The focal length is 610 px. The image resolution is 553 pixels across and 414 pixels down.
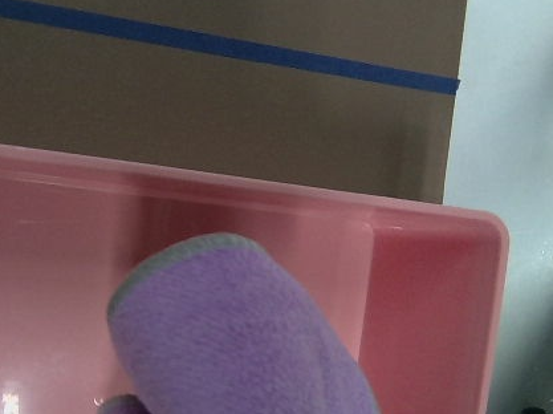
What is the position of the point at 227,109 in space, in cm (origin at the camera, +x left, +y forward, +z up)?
(2.8, 34.5, 5.5)

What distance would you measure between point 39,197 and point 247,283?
176mm

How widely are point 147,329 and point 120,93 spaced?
0.615 ft

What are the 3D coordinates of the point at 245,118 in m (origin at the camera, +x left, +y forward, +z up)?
(0.017, 0.349, 0.050)

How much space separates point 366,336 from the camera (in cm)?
37.4

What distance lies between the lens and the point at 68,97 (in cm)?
31.5

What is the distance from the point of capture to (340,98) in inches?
14.51

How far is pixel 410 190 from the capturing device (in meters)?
0.39

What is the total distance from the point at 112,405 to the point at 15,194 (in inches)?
5.88

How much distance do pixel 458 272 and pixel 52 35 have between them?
9.47 inches

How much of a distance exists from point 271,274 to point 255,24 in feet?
0.67

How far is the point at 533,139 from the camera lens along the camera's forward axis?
4.896 feet

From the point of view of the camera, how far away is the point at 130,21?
325mm

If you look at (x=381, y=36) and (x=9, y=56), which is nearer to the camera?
(x=9, y=56)

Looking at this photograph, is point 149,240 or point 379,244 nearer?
point 149,240

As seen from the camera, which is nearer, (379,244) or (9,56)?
(9,56)

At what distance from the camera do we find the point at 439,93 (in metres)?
0.39

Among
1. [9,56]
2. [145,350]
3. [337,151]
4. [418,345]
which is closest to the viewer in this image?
[145,350]

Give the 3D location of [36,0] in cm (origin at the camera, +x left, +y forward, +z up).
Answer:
(12.2, 30.8, 10.5)

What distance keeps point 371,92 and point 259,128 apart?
7.4 centimetres

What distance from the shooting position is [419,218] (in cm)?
29.4

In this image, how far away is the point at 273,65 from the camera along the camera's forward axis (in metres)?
0.35

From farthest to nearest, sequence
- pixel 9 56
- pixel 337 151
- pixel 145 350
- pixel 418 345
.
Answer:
1. pixel 337 151
2. pixel 418 345
3. pixel 9 56
4. pixel 145 350
